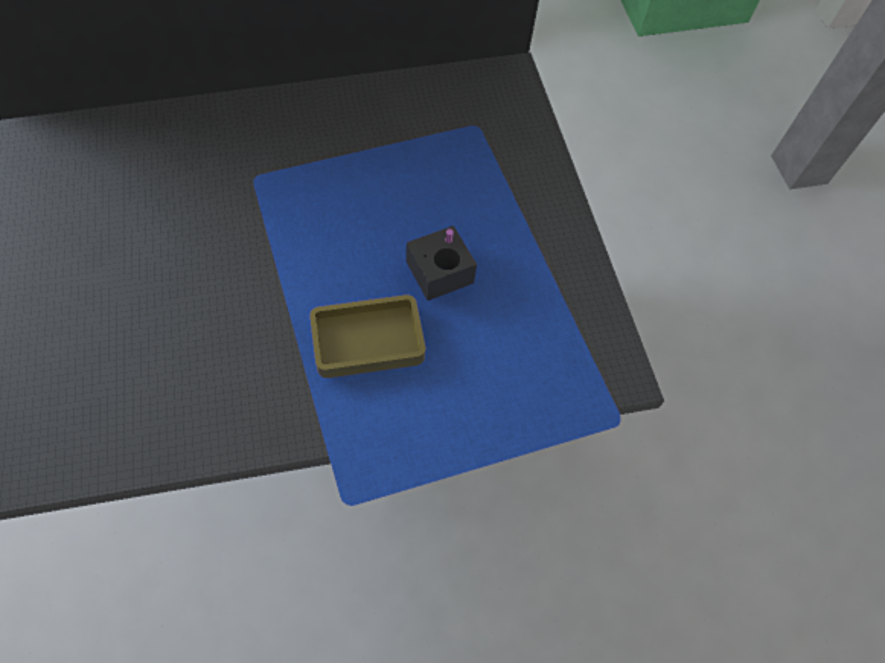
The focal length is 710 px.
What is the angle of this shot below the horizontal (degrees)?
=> 60°
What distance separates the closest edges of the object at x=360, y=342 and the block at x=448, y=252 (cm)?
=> 2.5cm
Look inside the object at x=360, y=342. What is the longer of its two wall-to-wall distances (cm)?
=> 14.7cm
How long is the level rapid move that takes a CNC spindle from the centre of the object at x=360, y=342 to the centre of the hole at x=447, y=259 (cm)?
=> 16.8cm
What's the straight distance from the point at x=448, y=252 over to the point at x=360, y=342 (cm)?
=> 20.0cm
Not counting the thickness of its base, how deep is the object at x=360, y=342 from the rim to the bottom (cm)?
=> 2.1cm
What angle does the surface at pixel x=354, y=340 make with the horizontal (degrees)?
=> 0°
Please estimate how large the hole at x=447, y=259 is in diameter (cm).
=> 4.1cm
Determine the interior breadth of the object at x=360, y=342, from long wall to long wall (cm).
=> 9.2cm
